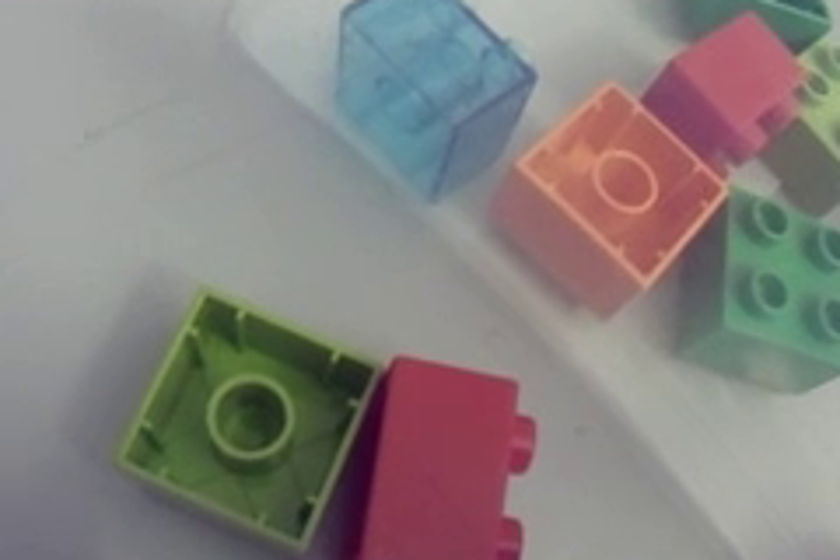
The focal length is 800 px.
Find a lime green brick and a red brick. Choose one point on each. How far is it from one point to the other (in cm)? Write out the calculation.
Lime green brick: pixel (246, 421), depth ≈ 12.4 cm
Red brick: pixel (435, 467), depth ≈ 11.0 cm
Gap in the image plane ≈ 2.9 cm
Depth gap = 12.4 - 11.0 = 1.4 cm
Straight-line distance = √(gap in the image plane² + depth gap²) = √(2.9² + 1.4²) = 3.2 cm
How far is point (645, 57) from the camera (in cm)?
17.6
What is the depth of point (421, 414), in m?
0.112
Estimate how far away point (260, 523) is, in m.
0.121
